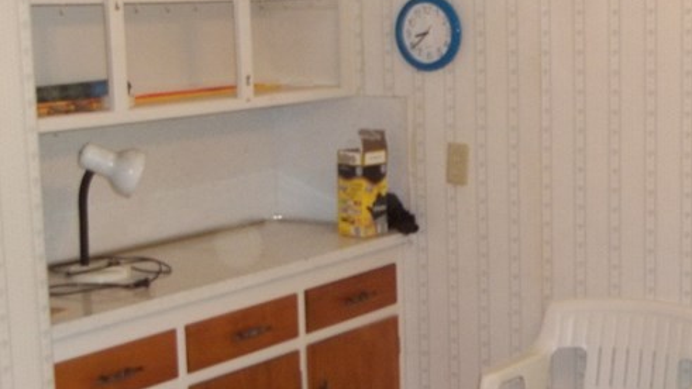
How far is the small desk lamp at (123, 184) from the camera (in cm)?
329.1
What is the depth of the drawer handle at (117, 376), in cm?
290.4
